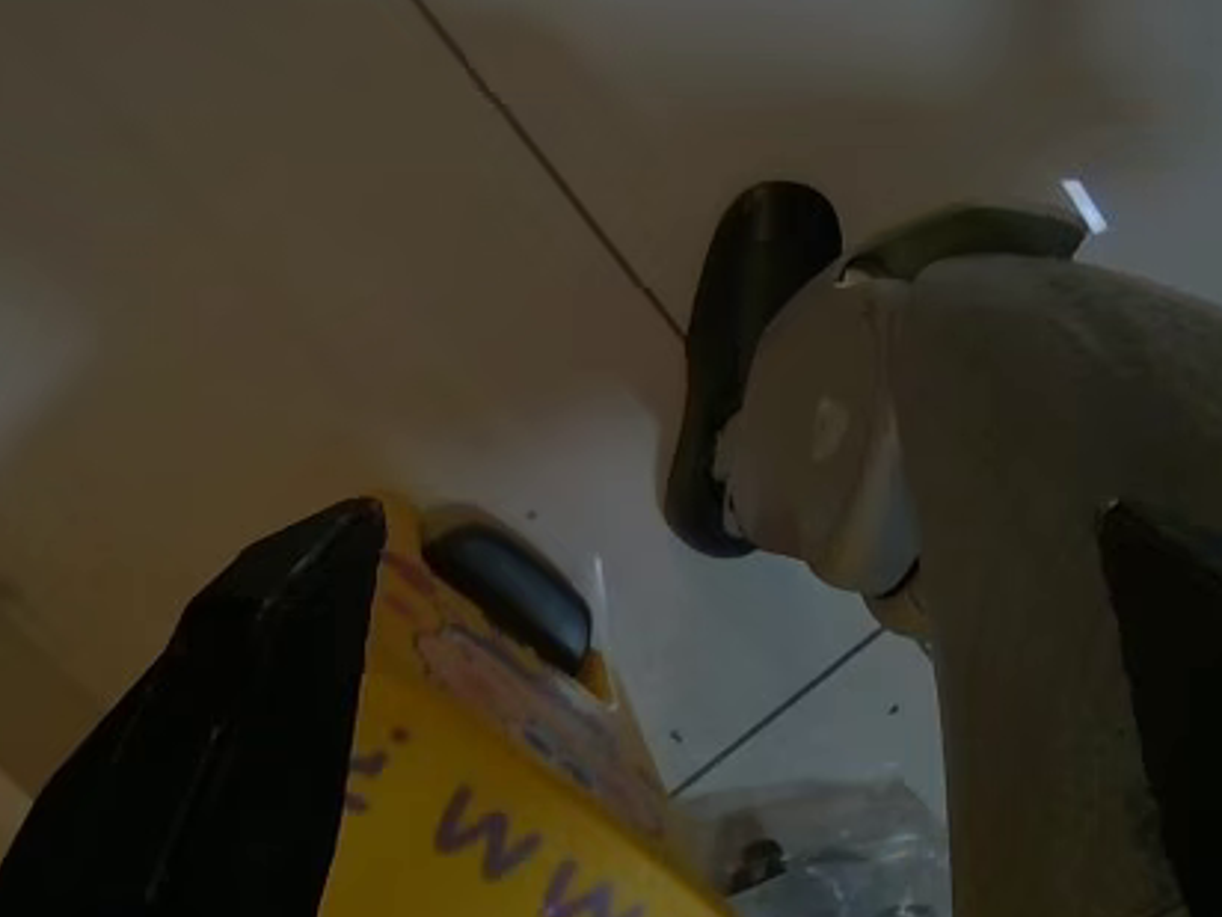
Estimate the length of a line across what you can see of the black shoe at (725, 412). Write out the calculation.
Physical size ≈ 18.7 cm
Opposite edges: (687, 542), (794, 184)
Size in the image = sqrt((794 - 687)^2 + (542 - 184)^2) = 374 px
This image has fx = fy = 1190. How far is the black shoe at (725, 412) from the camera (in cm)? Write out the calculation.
Depth = focal length * physical size / size in the image = 1190 * 18.7 / 374 = 59.5 cm
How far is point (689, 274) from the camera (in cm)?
59.2
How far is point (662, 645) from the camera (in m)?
0.630
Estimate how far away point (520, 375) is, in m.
0.589
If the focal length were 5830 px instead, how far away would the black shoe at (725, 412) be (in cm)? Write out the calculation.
Depth = focal length * physical size / size in the image = 5830 * 18.7 / 374 = 291.5 cm
